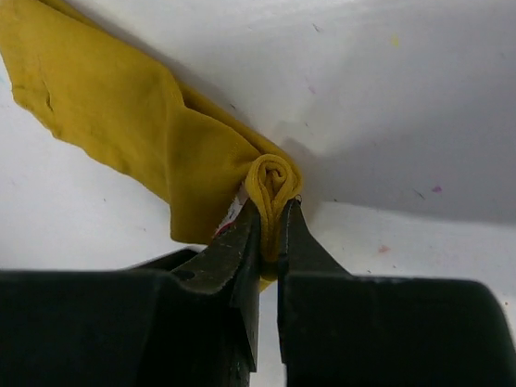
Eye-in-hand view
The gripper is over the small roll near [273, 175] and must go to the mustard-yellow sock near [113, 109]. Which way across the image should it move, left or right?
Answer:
left
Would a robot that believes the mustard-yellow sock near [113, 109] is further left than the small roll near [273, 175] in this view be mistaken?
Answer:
no
